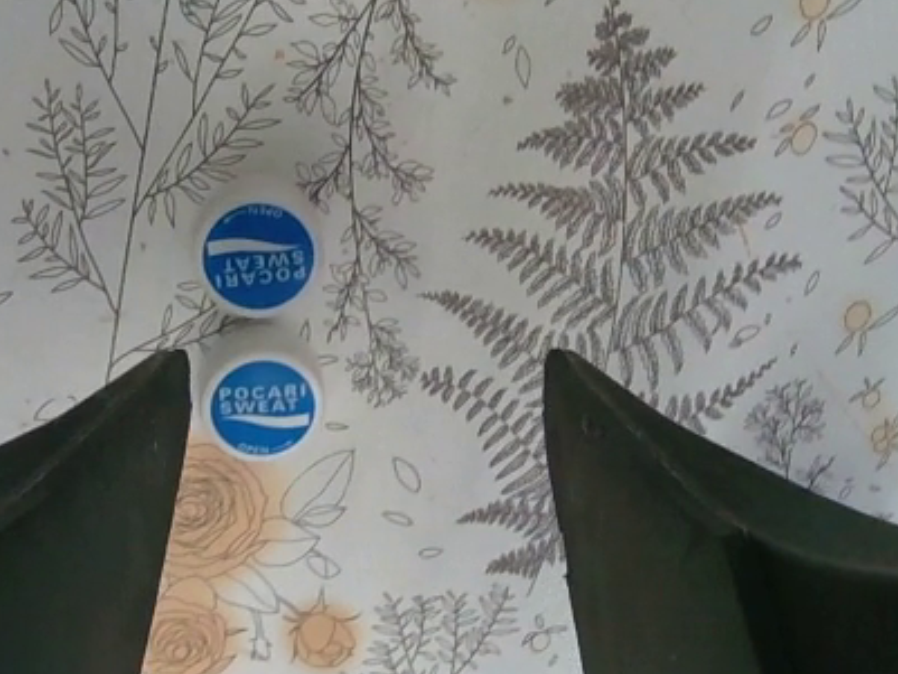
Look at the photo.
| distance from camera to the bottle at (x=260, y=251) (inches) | 7.6 |
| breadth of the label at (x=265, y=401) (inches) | 1.0 |
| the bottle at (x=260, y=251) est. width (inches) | 1.1 |
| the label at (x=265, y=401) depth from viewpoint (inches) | 8.1 |
